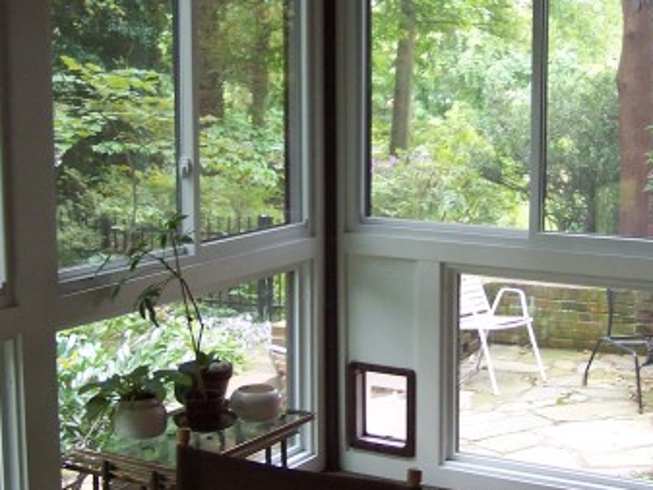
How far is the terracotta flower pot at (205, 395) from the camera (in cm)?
345.3
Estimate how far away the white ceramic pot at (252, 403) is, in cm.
356.1
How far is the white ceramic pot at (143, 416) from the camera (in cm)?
326.0
